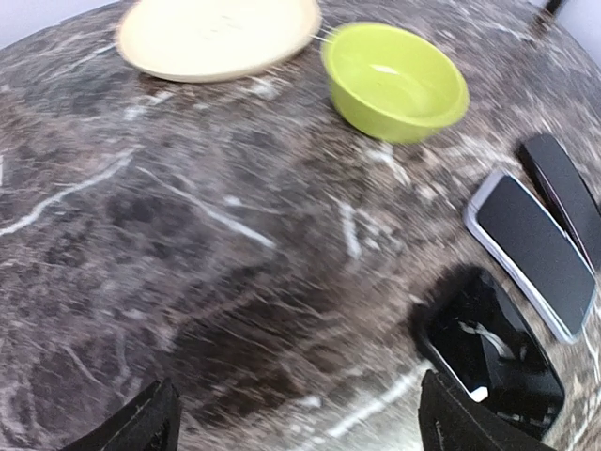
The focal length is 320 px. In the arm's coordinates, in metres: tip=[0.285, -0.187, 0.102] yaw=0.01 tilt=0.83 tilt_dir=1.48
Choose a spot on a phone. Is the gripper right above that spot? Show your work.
Phone: at (503, 215)
Where the gripper would land: (283, 379)
Offset right in the image ≈ 0.171 m
Offset up in the image ≈ 0.104 m
Image right, in the arm's axes = (cos(yaw), sin(yaw)) = (cos(0.01), sin(0.01)) = (1.000, 0.010)
Image up, in the arm's axes = (-sin(yaw), cos(yaw)) = (-0.010, 1.000)
Move = offset right × image right + offset up × image up = 0.171 × (1.000, 0.010) + 0.104 × (-0.010, 1.000) = (0.170, 0.106) m
Target = tip + move = (0.285, -0.187) + (0.170, 0.106) = (0.455, -0.081) m
Length of the move = √(0.170² + 0.106²) = 0.200 m
Lined up (within 0.02 m)? 0.200 ≥ 0.02, so no
